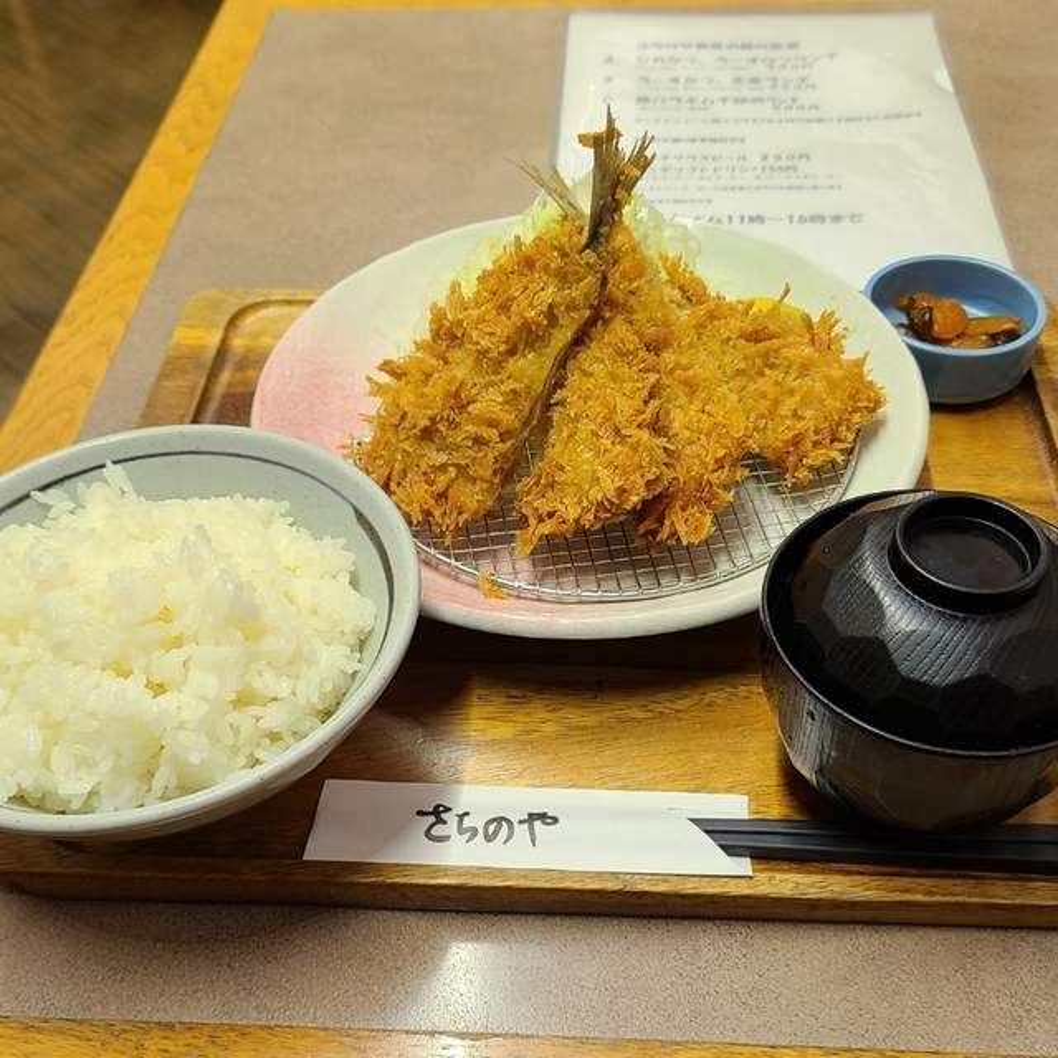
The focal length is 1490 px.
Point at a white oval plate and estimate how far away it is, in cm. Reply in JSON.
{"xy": [395, 318], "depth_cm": 63.0}
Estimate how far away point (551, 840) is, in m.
0.477
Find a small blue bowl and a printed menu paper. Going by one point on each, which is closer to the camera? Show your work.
Small blue bowl: pixel (976, 301), depth ≈ 63.4 cm
Printed menu paper: pixel (789, 128), depth ≈ 77.6 cm
Depths: 63.4 < 77.6
Answer: small blue bowl
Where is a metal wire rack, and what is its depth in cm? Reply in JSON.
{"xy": [630, 559], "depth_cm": 54.7}
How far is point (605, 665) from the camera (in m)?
0.521
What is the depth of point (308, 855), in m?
0.474
